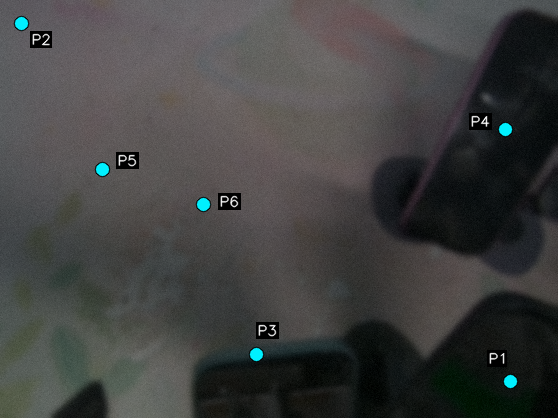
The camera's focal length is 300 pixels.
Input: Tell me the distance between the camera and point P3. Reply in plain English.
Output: 12.4 cm, roughly.
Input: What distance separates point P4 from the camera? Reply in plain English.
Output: Looks like 21.9 cm.
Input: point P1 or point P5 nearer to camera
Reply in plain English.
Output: Should be point P1.
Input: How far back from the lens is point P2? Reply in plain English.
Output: It's about 29.9 cm away.
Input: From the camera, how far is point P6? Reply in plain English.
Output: 27.0 cm.
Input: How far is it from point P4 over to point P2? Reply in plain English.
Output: ~44.7 cm
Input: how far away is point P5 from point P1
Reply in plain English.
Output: Looks like 31.1 cm.
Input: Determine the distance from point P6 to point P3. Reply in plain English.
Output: Around 16.8 cm.
